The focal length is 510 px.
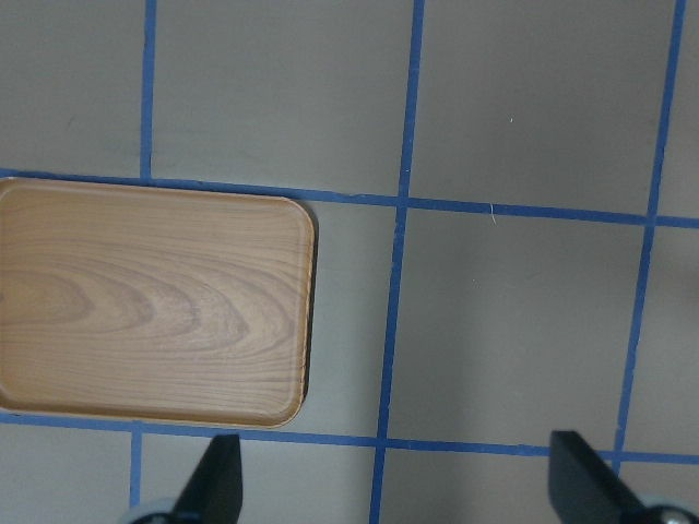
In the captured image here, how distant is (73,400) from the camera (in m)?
0.495

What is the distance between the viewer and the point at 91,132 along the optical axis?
0.469m

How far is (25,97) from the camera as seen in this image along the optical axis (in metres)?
0.464

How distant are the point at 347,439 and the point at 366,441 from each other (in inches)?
0.74

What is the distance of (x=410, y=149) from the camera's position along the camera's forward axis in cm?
47.8

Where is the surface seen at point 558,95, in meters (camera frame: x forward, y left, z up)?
(0.476, -0.193, 0.156)

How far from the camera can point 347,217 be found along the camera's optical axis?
48.3cm

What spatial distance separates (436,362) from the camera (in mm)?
501

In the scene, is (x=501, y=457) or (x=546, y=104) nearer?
(x=546, y=104)

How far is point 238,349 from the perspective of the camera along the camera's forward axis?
0.493 metres

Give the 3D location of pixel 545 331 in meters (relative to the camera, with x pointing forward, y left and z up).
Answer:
(0.500, -0.189, -0.070)

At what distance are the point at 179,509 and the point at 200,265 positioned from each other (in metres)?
0.392

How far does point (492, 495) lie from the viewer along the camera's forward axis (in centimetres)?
51.8

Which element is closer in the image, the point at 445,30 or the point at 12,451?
the point at 445,30

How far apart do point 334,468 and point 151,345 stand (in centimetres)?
22.0

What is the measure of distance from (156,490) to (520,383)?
15.03 inches

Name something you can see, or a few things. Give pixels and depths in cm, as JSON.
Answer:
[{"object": "tray", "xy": [154, 307], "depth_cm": 48.7}]
